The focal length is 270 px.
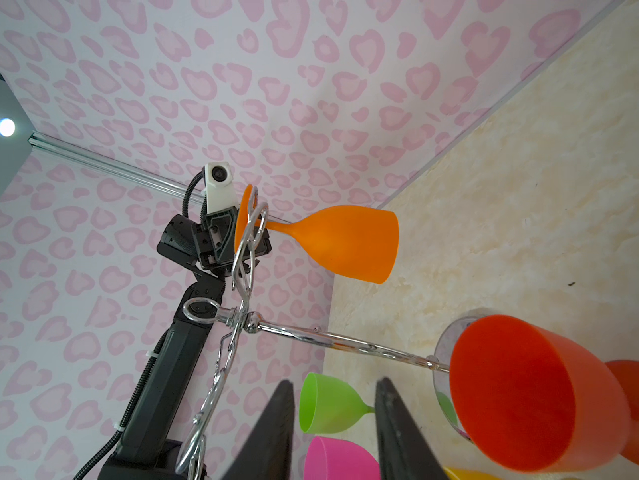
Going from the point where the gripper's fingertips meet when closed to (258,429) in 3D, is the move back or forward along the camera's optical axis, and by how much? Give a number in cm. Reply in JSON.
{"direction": "back", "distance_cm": 2.3}

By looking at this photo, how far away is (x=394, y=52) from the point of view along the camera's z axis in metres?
0.444

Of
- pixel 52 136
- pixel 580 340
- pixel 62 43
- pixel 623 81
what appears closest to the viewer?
pixel 580 340

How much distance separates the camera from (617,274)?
24.6cm

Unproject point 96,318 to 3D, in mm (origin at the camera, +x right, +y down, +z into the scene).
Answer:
(-586, 194, 733)

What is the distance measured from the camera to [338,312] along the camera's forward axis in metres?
0.817

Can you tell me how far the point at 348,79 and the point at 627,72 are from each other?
1.232 feet

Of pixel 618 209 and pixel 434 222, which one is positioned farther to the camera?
pixel 434 222

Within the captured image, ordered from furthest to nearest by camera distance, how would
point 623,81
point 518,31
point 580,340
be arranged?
point 518,31, point 623,81, point 580,340

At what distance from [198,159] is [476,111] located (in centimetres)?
69.9

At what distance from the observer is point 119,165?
84.6 cm

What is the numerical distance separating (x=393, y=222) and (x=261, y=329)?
16.8 centimetres

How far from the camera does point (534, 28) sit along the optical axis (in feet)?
1.230

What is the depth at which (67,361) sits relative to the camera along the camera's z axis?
0.687 m

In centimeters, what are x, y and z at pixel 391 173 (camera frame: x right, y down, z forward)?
(18.6, -15.8, 67.9)

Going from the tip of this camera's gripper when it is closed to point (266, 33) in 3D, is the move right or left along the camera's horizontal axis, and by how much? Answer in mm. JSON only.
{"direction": "left", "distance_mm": 93}

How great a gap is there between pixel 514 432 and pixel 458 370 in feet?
0.153

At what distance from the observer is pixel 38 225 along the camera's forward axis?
75.3 cm

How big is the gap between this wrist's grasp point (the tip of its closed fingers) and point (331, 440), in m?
0.344

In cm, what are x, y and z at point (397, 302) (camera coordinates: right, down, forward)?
(16.6, 12.3, 55.6)

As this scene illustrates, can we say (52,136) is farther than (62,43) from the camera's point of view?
Yes

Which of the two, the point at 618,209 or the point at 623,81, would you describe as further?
the point at 623,81

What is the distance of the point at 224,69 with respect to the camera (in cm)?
53.7

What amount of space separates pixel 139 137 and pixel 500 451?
0.920 meters

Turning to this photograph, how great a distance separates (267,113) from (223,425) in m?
0.769

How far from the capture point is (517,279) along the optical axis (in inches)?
13.21

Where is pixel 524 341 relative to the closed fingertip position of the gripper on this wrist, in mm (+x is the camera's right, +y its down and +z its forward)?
(143, 17, 90)
